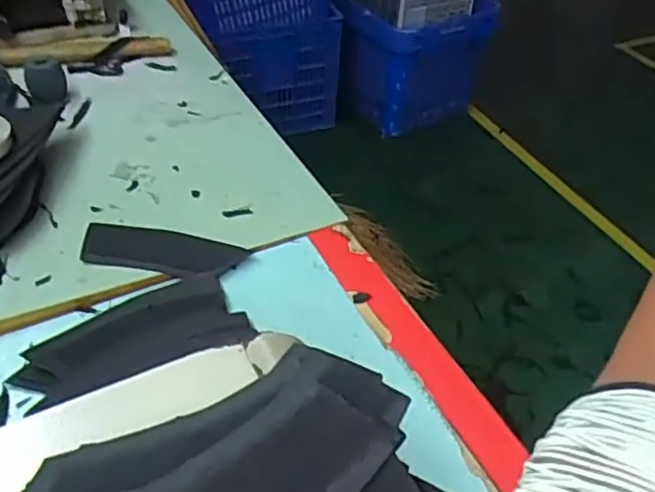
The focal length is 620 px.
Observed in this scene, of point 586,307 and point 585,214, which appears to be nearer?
point 586,307

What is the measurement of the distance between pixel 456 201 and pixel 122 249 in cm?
145.8

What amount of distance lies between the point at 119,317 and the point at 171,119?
1.093ft

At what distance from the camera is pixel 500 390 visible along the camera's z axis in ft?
4.685

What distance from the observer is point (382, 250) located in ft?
5.097

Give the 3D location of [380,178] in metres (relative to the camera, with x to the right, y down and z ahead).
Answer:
(0.155, -0.199, 1.807)

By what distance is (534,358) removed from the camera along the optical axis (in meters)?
1.488

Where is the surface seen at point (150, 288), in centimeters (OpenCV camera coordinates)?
(-16.1, 3.8, 56.1)

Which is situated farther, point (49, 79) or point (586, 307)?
point (586, 307)

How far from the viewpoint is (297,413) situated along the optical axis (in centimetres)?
27.2

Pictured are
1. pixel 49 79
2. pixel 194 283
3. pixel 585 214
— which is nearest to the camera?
pixel 194 283

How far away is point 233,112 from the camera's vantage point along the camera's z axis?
2.600 ft

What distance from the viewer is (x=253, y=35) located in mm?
1815

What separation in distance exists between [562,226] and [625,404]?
172.6 centimetres

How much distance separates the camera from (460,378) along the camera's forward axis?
1.607 feet

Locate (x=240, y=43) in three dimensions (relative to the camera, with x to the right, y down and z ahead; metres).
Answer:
(-0.260, -0.603, 1.833)

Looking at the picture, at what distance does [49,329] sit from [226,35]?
1.455 m

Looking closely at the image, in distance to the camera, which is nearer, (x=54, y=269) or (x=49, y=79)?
(x=54, y=269)

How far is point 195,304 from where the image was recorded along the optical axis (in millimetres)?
536

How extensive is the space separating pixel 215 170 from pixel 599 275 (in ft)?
4.079

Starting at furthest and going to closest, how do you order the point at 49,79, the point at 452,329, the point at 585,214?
the point at 585,214 → the point at 452,329 → the point at 49,79

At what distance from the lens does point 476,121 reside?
7.156 ft

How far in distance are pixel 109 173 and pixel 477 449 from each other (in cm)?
47.9
